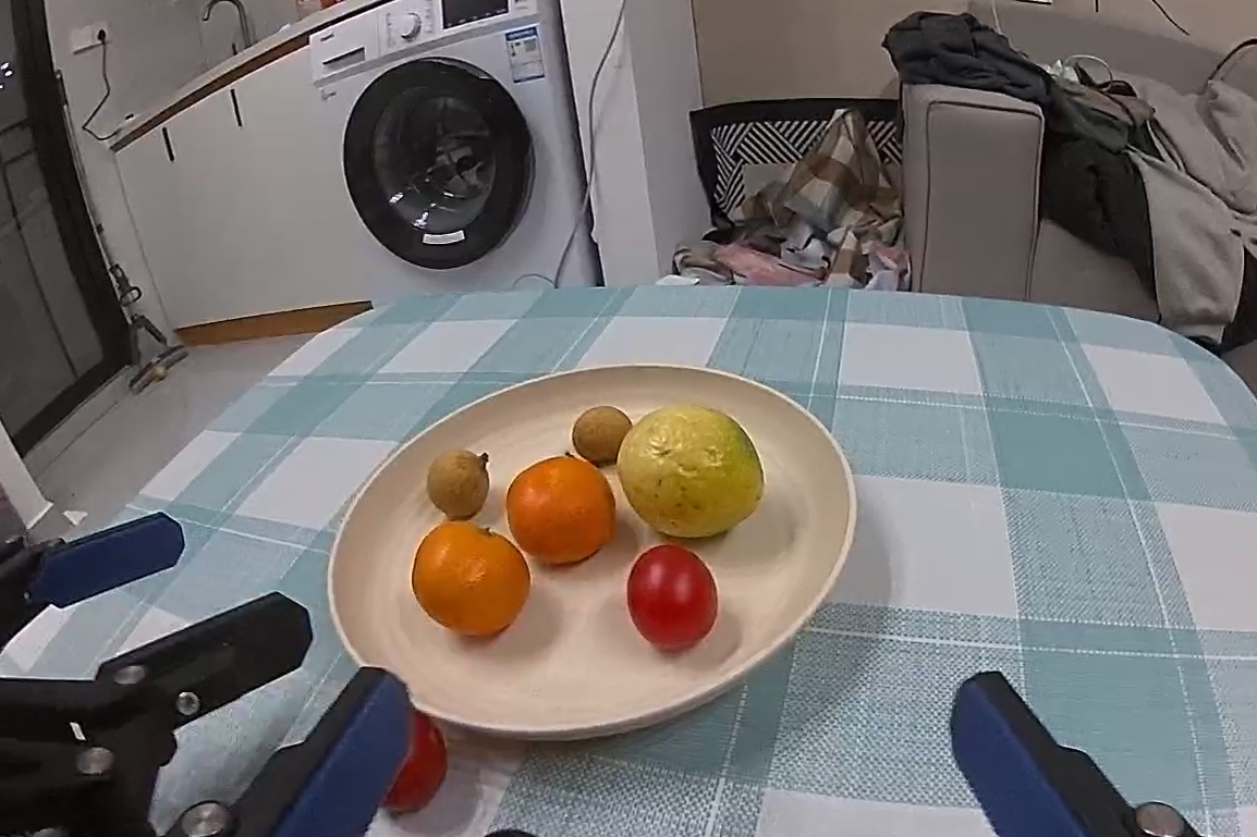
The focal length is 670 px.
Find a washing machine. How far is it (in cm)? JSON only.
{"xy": [447, 109], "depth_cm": 128.9}
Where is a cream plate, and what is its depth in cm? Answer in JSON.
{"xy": [569, 668], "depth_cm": 21.3}
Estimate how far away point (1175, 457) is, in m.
0.264
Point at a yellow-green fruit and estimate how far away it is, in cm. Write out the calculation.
Location: (690, 463)
Edge pixels: (624, 493), (755, 449)
Size in the image = √((755 − 624)² + (493 − 449)²) = 138 px
Real size ≈ 5.0 cm
Depth = focal length × real size / size in the image = 670 × 5.0 / 138 = 24.3 cm
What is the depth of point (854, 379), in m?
0.345
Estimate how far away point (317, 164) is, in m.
1.454
